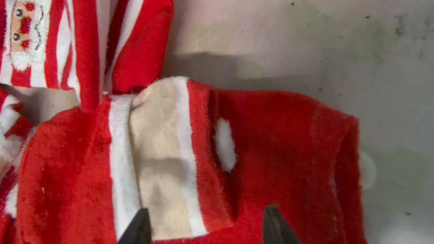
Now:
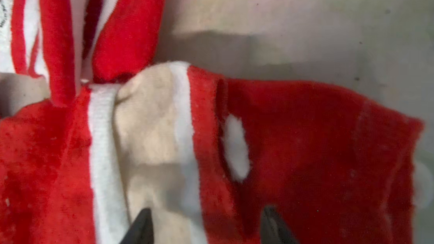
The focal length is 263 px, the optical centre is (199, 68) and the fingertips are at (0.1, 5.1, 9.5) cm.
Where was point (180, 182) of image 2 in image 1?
[181, 172]
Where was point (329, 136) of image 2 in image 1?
[295, 133]
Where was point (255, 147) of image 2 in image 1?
[240, 143]
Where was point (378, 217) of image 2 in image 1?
[328, 192]
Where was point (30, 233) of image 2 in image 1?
[58, 218]
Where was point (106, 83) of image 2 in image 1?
[123, 93]
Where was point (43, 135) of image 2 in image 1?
[72, 136]
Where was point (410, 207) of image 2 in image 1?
[358, 187]
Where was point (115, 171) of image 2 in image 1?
[130, 163]
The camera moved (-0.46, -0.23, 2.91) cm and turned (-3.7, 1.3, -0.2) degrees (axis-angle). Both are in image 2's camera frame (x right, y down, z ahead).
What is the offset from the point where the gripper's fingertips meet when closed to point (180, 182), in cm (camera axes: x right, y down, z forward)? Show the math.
Same point in image 1: (181, 172)
Lens distortion: small
With the camera's turn undone = (181, 172) rotated by (3.7, -1.3, 0.2) degrees = (175, 153)
Parallax in y = 153 − 182 = -29 px
Pixels from centre = 153 − 68 = 85 px
Depth = (focal length × move down − pixels from centre × move ahead) / parallax = (263 × (-0.23) − 85 × 2.91) / (-29) = (-60.49 − 247.35) / (-29) = -307.84 / (-29) = 10.6 cm
Right of the camera ≈ -0.8 cm
Down from the camera ≈ 4.3 cm
From the fingertips = (right, down, depth) − fingertips = (-0.8, 4.3, 10.6) − (0.1, 5.1, 9.5) = (-0.9, -0.8, 1.1) cm
If I closed now, would that point be between the fingertips? maybe
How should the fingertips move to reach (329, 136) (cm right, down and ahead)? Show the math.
Same point in image 1: (295, 133)
Lens distortion: small
With the camera's turn undone = (295, 133) rotated by (3.7, -1.3, 0.2) degrees = (287, 115)
Parallax in x = 287 − 329 = -42 px
Pixels from centre = 287 − 199 = 88 px
Depth = (focal length × move right − pixels from centre × move ahead) / parallax = (263 × (-0.46) − 88 × 2.91) / (-42) = (-120.98 − 256.08) / (-42) = -377.06 / (-42) = 9.0 cm
Right of the camera = (x − centre x) × depth / focal length = (329 − 199) × 9.0 / 263 = 4.4 cm
Down from the camera = (y − centre y) × depth / focal length = (136 − 68) × 9.0 / 263 = 2.3 cm
From the fingertips = (right, down, depth) − fingertips = (4.4, 2.3, 9.0) − (0.1, 5.1, 9.5) = (4.3, -2.8, -0.5) cm
If I closed now, would that point be between the fingertips? no
